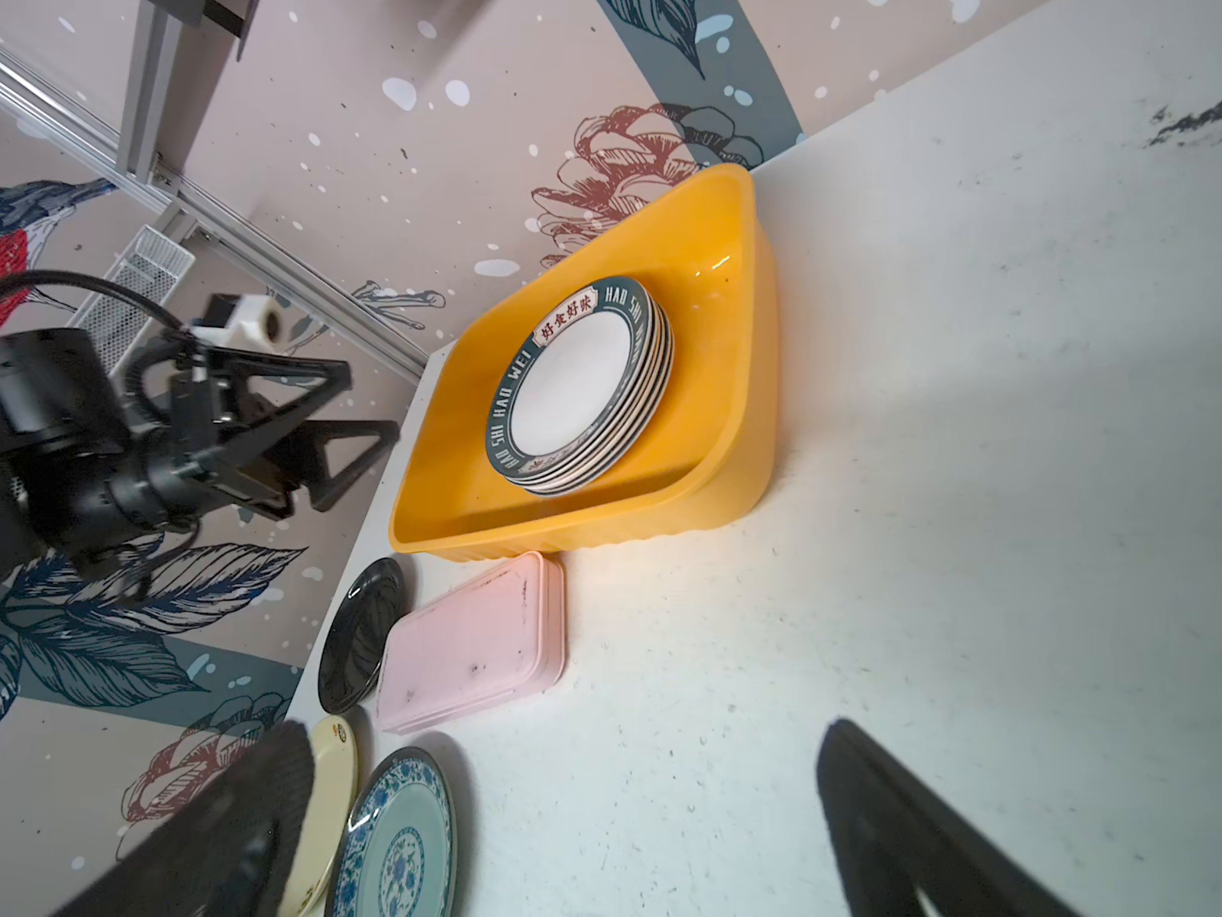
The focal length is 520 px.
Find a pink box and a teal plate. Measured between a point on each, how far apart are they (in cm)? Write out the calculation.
Pink box: at (479, 651), depth ≈ 36.9 cm
Teal plate: at (397, 861), depth ≈ 37.3 cm
Offset across the image ≈ 15.7 cm
Depth offset = 37.3 - 36.9 = 0.4 cm
Total distance = √(offset across the image² + depth offset²) = √(15.7² + 0.4²) = 15.7 cm
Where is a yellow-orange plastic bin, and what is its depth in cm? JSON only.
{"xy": [693, 246], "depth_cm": 40.3}
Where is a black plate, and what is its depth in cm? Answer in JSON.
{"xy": [372, 606], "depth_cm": 55.4}
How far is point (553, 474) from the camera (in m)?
0.375
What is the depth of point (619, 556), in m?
0.356
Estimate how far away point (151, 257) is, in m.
0.564
